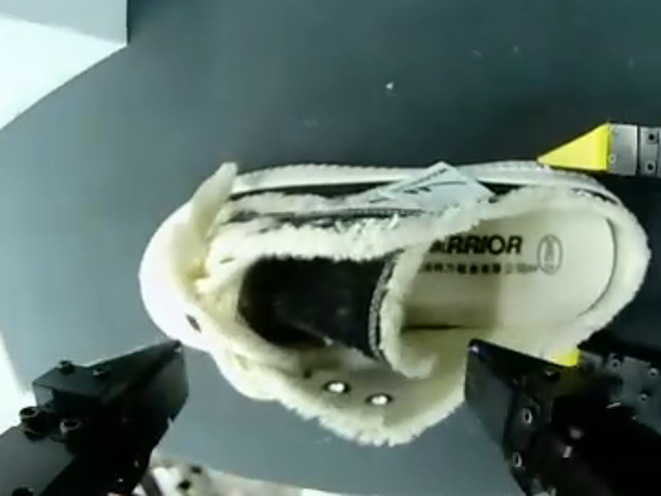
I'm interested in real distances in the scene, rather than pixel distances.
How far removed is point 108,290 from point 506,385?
309 mm

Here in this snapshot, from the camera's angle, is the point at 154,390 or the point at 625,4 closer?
the point at 154,390

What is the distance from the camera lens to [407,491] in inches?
9.52

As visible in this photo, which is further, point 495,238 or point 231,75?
point 231,75

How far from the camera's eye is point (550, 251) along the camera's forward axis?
0.510ft

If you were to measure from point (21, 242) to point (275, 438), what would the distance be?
0.343 metres

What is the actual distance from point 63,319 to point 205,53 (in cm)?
30.3

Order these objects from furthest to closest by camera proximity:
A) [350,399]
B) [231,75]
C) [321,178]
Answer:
1. [231,75]
2. [321,178]
3. [350,399]

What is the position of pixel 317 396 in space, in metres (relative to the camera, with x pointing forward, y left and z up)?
(0.135, 0.004, -0.054)

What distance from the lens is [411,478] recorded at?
0.238m

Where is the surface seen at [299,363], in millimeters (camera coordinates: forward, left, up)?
(155, 13, -48)

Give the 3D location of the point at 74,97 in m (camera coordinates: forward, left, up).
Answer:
(0.261, 0.221, 0.124)

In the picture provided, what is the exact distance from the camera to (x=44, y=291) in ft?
1.086

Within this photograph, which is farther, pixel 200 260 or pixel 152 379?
pixel 200 260

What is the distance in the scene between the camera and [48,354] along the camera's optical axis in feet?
1.181

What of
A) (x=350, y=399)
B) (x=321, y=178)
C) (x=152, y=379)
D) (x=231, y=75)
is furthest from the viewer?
(x=231, y=75)

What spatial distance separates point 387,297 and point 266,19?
177mm

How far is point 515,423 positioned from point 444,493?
21.5cm

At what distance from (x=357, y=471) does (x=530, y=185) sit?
22.7 centimetres

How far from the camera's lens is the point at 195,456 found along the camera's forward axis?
0.305 meters

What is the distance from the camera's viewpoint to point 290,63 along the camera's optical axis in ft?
0.662

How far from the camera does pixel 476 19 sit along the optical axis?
0.166m

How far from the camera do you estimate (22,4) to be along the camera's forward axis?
13.8 cm
